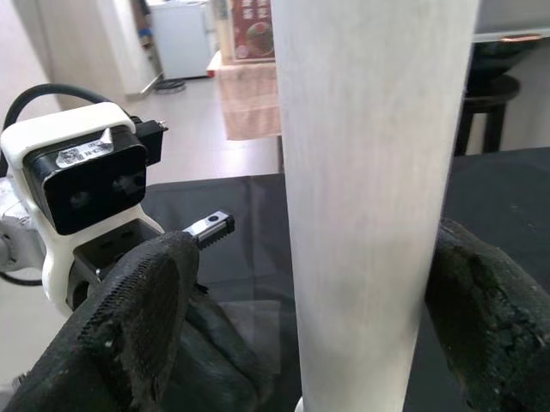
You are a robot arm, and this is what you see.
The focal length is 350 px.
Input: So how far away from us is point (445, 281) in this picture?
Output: 7.6 centimetres
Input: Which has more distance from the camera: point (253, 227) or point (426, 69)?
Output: point (253, 227)
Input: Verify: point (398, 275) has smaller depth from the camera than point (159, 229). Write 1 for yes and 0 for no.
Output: 1
